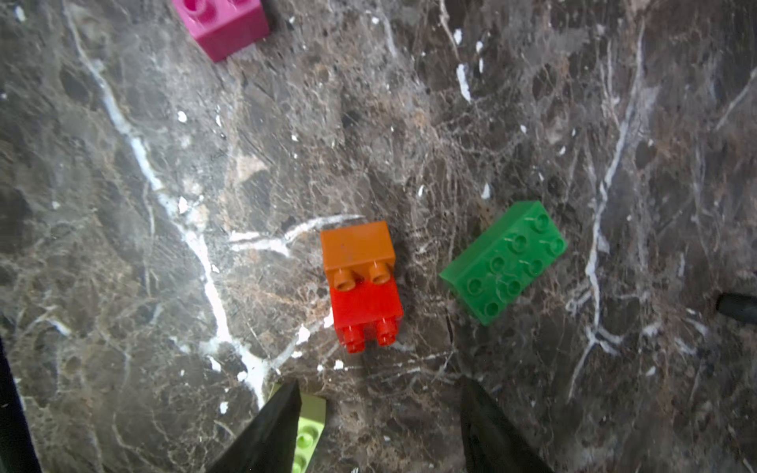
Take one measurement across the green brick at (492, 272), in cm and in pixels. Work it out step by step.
True span ≈ 6.4 cm
Edges: (460, 302), (551, 218)
Span in the image = √((551 − 460)² + (302 − 218)²) = 124 px
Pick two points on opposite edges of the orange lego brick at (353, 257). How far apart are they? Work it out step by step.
True span ≈ 3.1 cm
Edges: (323, 262), (394, 251)
Span in the image = √((394 − 323)² + (262 − 251)²) = 72 px
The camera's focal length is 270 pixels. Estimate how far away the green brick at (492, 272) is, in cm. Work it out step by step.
Distance from the camera = focal length × true span / span in the image = 270 × 6.4 / 124 = 13.9 cm
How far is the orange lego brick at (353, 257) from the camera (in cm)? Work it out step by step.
Distance from the camera = focal length × true span / span in the image = 270 × 3.1 / 72 = 11.6 cm
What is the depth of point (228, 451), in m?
0.065
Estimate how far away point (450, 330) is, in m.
0.166
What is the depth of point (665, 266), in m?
0.186
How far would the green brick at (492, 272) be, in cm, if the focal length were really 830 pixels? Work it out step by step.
Distance from the camera = focal length × true span / span in the image = 830 × 6.4 / 124 = 42.8 cm
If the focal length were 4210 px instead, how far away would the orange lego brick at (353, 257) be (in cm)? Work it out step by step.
Distance from the camera = focal length × true span / span in the image = 4210 × 3.1 / 72 = 181.3 cm
